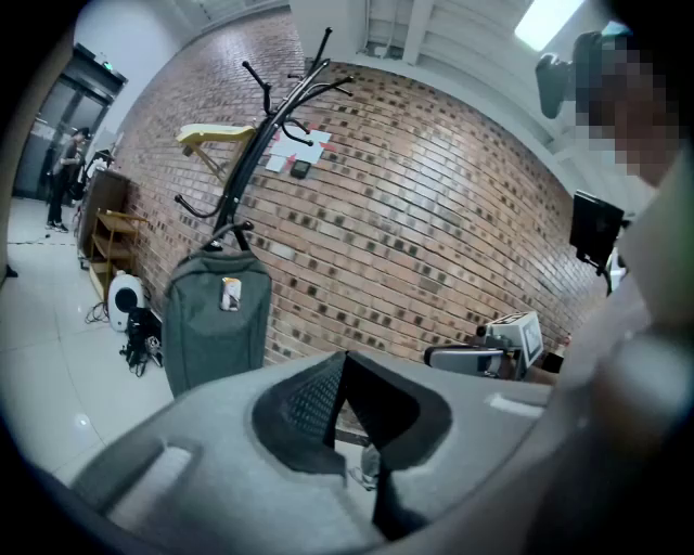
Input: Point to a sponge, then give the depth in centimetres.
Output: I don't see a sponge.
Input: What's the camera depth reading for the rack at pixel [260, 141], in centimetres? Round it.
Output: about 35 cm
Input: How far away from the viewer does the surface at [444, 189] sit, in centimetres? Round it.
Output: about 73 cm
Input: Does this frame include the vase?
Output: no
